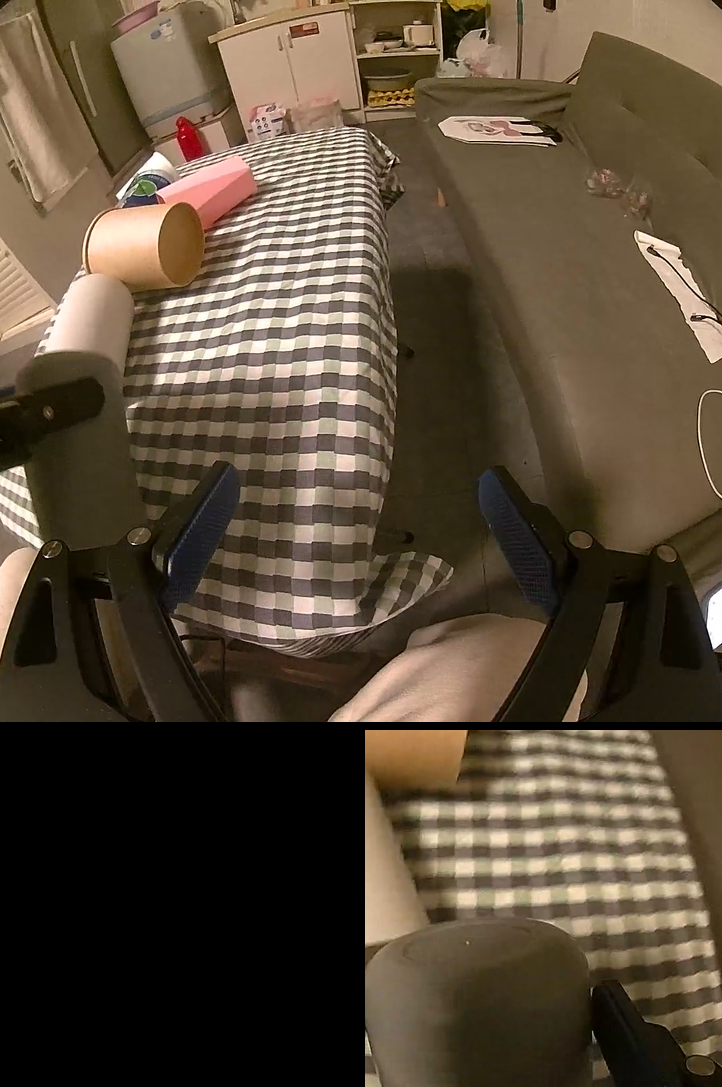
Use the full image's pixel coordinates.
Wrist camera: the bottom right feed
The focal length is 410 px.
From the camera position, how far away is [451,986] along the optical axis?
8.3cm

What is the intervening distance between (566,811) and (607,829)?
0.091 feet

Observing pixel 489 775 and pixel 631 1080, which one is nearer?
pixel 631 1080

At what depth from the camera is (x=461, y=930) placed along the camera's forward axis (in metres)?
0.103

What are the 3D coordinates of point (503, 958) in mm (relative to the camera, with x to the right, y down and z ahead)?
(-9, 11, 91)

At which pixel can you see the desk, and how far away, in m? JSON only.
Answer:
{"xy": [557, 824], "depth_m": 0.243}

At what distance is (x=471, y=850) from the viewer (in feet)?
0.734

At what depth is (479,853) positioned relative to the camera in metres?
0.225

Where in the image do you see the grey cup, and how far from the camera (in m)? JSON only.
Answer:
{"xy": [484, 1063], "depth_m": 0.084}

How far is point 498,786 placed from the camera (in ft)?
0.804

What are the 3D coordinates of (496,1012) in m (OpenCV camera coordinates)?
(-0.010, 0.022, 0.084)

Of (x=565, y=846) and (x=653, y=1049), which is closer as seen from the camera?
(x=653, y=1049)

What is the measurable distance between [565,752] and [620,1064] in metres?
0.227

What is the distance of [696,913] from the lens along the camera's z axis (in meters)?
0.241

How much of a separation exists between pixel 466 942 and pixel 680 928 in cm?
17.0

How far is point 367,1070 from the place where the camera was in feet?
0.551

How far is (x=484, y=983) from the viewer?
0.085 meters

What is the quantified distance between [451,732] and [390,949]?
0.126 metres

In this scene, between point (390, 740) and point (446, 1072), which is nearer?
point (446, 1072)
